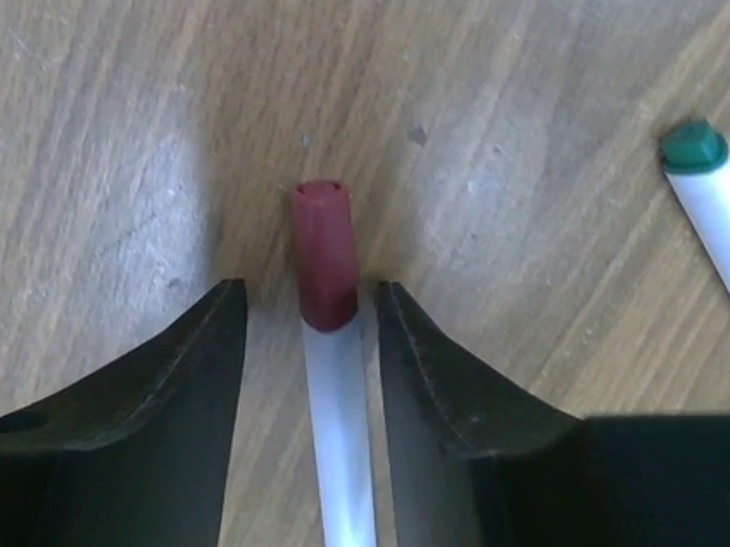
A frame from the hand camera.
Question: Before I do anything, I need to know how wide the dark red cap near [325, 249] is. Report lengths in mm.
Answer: 13

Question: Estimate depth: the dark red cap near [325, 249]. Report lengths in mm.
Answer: 142

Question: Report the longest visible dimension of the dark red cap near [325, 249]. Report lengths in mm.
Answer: 33

